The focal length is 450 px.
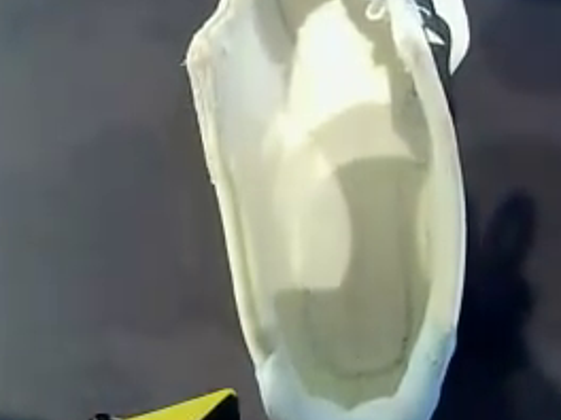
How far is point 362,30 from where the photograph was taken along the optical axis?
199 millimetres

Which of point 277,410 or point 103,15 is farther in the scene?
point 103,15

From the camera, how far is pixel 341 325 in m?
0.214

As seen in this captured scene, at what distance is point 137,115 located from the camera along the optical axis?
249mm

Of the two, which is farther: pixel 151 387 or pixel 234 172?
pixel 151 387

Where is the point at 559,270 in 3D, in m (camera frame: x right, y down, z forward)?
(0.138, 0.030, 0.192)

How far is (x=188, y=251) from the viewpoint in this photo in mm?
238

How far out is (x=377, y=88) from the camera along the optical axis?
0.201 meters

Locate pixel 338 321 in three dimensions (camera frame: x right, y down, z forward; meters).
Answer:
(0.028, 0.055, 0.215)

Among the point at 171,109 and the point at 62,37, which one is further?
the point at 62,37

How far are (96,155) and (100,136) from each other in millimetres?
11

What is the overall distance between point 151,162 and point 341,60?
0.116 m

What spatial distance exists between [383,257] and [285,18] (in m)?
0.126

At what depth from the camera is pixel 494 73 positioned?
20.4cm

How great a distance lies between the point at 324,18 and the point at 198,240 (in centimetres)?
12.9

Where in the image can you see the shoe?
(332,177)

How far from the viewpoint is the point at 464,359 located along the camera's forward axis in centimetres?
20.2

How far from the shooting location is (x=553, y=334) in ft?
0.627
